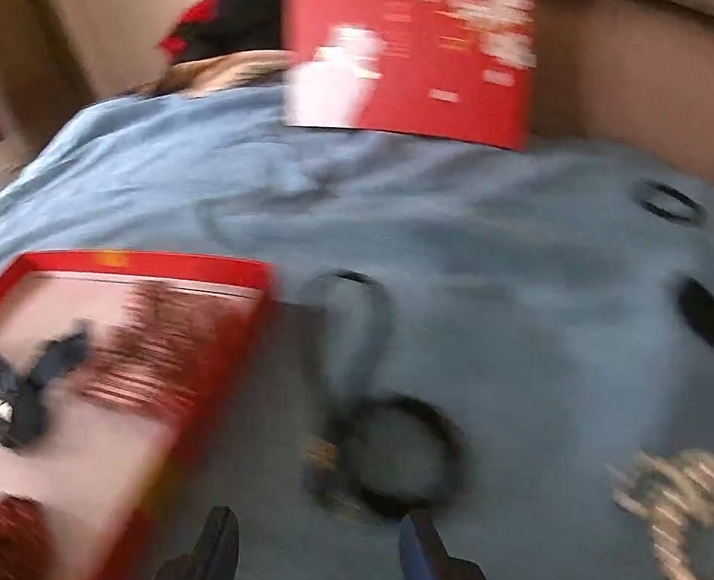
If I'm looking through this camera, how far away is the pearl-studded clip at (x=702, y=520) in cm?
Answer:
That's 14.4 cm.
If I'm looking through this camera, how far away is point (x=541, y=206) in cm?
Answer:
That's 31.5 cm.
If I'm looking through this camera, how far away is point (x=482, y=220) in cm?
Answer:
That's 29.9 cm.
